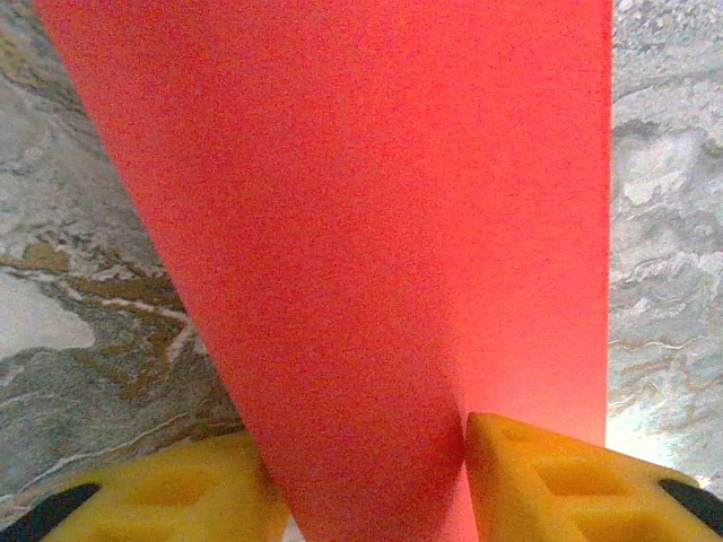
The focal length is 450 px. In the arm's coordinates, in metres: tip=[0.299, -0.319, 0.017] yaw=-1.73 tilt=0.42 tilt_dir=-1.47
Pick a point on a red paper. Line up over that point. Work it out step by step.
Red paper: at (365, 180)
Spot straight below the gripper: (373, 438)
Gap right in the picture ≈ -0.004 m
Gap up in the picture ≈ 0.054 m
Picture right, in the arm's axes = (cos(yaw), sin(yaw)) = (cos(-1.73), sin(-1.73)) = (-0.159, -0.987)
Picture up, in the arm's axes = (-sin(yaw), cos(yaw)) = (0.987, -0.159)
Move = gap right · picture right + gap up · picture up = -0.004 · (-0.159, -0.987) + 0.054 · (0.987, -0.159) = (0.054, -0.005) m
New position = tip + move = (0.299, -0.319) + (0.054, -0.005) = (0.353, -0.324) m
Distance to move = √(0.054² + (-0.005)²) = 0.054 m
Lined up to begin with (within 0.02 m)? 0.054 ≥ 0.02, so no
